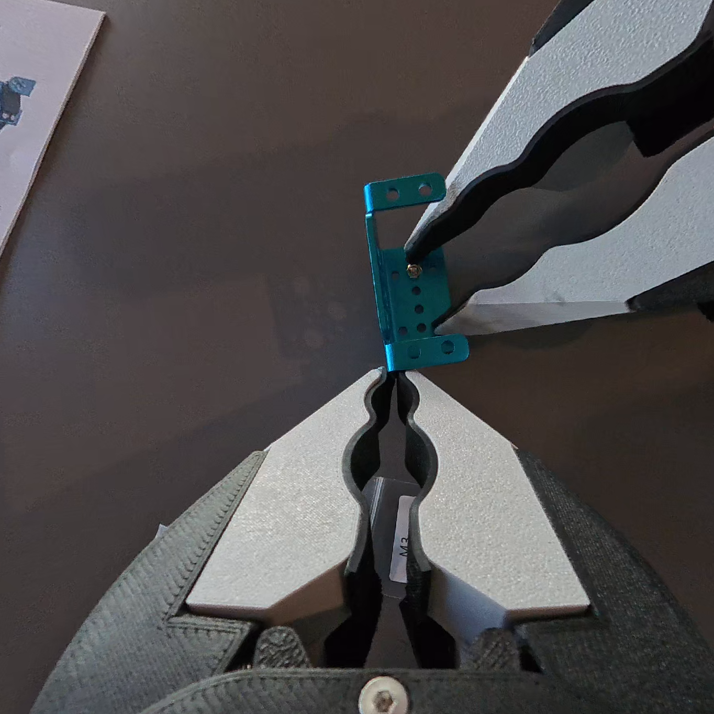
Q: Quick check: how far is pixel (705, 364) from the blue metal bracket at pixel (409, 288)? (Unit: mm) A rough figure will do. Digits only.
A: 113
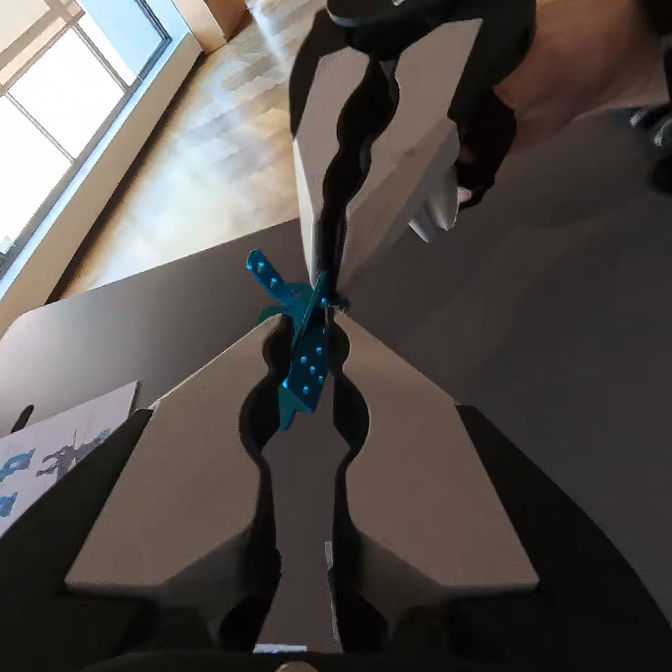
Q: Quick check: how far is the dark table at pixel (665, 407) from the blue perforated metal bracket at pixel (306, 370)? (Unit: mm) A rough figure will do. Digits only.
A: 144
